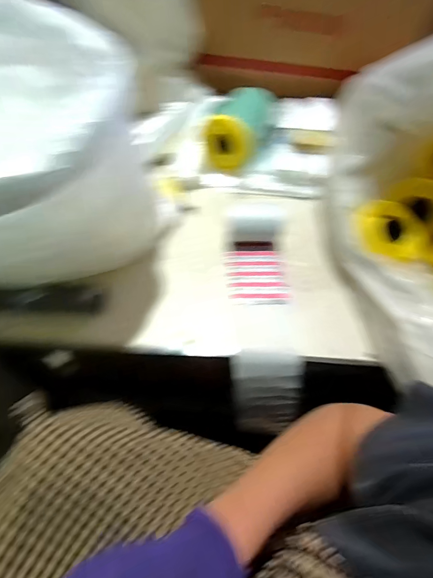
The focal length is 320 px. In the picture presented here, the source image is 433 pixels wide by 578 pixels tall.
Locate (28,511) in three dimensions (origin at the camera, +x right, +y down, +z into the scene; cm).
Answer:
(-20.0, 23.7, 36.8)

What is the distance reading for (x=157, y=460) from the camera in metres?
0.409

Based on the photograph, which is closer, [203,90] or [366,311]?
[366,311]

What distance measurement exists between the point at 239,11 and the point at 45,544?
1.150 m

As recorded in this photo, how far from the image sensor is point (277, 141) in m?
0.803

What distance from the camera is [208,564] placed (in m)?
0.235

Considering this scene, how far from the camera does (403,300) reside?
1.722 feet

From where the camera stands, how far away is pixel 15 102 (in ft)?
1.488

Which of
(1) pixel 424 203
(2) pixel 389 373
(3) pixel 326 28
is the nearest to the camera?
(2) pixel 389 373

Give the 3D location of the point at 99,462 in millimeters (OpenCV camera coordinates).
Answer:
(-135, 200, 392)

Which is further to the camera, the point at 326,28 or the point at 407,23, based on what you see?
the point at 326,28

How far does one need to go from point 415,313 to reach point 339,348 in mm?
136

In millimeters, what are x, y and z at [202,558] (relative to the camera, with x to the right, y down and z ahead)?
(-9, 188, 237)

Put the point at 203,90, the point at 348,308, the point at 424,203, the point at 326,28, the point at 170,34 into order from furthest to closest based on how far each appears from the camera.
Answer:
1. the point at 326,28
2. the point at 203,90
3. the point at 170,34
4. the point at 424,203
5. the point at 348,308

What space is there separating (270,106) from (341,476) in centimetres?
84.8

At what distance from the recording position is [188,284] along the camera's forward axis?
623 mm

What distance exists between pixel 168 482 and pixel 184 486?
0.020 meters

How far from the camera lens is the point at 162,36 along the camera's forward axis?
0.761 metres

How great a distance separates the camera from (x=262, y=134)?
82.0cm

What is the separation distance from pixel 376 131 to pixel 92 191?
0.552 metres

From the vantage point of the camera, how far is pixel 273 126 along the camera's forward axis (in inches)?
31.89

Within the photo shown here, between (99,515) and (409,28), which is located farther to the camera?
(409,28)

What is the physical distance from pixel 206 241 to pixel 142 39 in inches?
21.28
